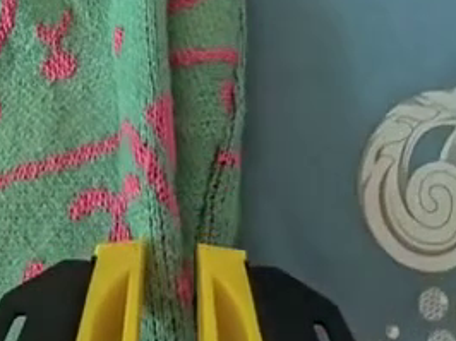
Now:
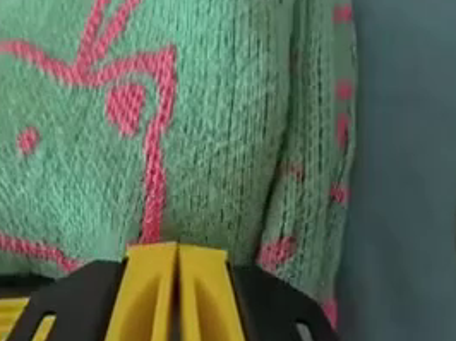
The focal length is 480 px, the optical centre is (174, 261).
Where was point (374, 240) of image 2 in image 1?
[277, 207]
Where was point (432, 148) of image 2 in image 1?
[328, 118]
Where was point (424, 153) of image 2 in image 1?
[320, 123]
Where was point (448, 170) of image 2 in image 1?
[344, 138]
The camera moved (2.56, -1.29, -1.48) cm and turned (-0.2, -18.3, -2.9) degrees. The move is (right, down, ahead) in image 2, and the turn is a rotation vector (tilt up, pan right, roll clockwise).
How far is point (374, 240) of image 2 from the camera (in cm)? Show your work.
In image 1: (277, 207)
Lens distortion: too large to triangulate
Depth ≈ 21.7 cm
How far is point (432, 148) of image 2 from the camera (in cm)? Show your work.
In image 1: (328, 118)
Lens distortion: too large to triangulate
Depth ≈ 20.9 cm
